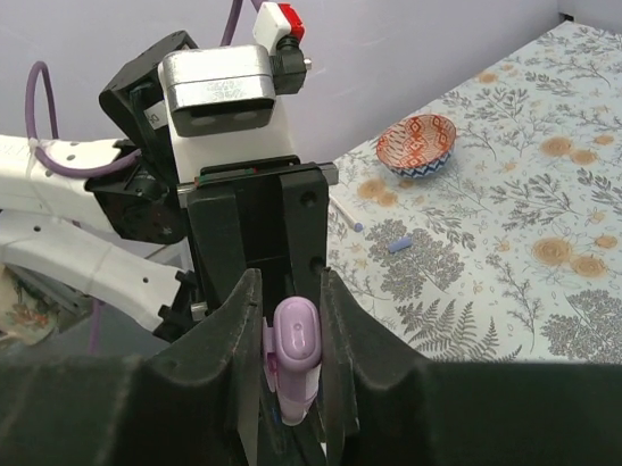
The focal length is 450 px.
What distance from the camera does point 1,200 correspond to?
368 mm

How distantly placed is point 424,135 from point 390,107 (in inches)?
6.00

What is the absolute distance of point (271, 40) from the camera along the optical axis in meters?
0.188

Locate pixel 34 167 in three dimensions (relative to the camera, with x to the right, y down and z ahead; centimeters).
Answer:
(-21.7, -5.1, 34.2)

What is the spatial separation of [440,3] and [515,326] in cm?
54.9

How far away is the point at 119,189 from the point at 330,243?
15.49 inches

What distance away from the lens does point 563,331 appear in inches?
17.99

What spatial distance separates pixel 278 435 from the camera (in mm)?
506

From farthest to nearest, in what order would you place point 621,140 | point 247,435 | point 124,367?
point 621,140 > point 247,435 > point 124,367

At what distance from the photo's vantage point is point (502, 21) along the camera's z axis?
79.9 cm

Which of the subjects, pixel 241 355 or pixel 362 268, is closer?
pixel 241 355

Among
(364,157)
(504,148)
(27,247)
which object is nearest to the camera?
(27,247)

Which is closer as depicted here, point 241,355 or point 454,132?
point 241,355

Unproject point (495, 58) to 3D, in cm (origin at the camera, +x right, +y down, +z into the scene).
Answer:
(34.7, -33.0, 83.9)

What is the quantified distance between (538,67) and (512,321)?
1.583 ft

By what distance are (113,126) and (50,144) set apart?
33.6 centimetres

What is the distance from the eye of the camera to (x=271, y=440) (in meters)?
0.507

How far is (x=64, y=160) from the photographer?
13.40 inches

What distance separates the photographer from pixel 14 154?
1.155ft

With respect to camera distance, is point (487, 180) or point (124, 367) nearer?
point (124, 367)

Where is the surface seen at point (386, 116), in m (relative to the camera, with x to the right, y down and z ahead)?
(0.139, -0.217, 0.828)

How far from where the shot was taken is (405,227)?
2.067 ft

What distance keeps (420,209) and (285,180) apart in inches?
18.40
